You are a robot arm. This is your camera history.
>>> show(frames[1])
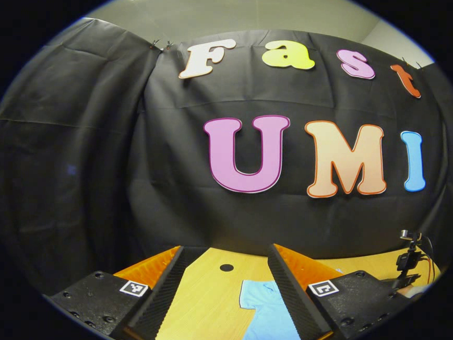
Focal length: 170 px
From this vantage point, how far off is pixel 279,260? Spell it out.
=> Eleven centimetres.
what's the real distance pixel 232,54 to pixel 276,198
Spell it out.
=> Seventy-six centimetres.
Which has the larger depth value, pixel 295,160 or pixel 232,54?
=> Pixel 232,54.
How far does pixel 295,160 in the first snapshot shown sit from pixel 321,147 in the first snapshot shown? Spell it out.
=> Ten centimetres.
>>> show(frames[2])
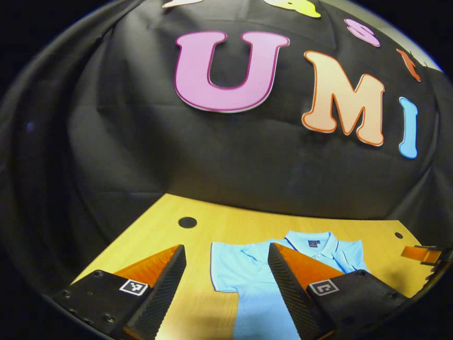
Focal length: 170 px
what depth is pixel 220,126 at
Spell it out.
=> Forty-three centimetres.
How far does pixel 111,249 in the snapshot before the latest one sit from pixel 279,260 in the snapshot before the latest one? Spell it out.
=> Eighty-five centimetres.
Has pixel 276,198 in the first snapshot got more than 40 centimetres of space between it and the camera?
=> Yes.
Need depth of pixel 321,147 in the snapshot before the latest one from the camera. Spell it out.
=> Forty-eight centimetres.
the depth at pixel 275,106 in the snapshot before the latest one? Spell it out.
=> Fifty-four centimetres.
